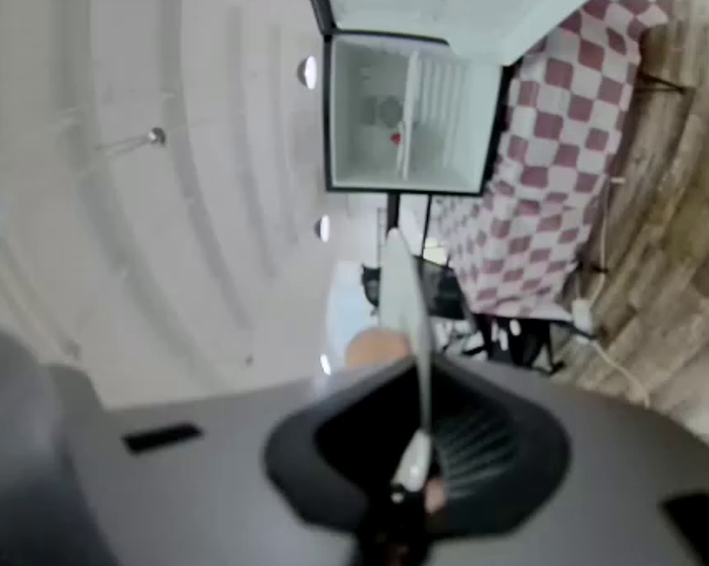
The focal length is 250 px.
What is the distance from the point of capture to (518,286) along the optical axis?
0.746m

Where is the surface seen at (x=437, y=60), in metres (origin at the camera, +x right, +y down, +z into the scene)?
(0.211, -0.654, 0.530)

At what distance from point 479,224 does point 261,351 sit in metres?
4.235

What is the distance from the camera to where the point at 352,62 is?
1.847ft

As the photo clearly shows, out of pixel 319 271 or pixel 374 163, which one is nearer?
pixel 374 163

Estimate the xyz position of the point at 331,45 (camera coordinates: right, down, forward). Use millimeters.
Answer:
(-86, -518, 420)

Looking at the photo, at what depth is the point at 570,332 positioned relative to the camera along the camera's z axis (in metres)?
0.977

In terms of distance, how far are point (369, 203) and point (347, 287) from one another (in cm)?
140.6

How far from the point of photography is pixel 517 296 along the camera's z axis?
78.2 cm

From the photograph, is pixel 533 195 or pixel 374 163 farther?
pixel 374 163

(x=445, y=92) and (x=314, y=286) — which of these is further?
(x=314, y=286)

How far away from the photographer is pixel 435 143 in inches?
28.23

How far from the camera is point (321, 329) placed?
4213mm

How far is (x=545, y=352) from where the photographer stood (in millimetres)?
1004

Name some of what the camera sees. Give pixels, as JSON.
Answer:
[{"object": "thin plate", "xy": [405, 314]}, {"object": "egg", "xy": [372, 352]}, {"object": "fridge", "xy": [399, 117]}]

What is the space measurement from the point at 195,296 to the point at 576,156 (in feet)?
12.868

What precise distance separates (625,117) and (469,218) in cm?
60.2

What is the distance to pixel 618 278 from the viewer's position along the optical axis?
73.6 centimetres
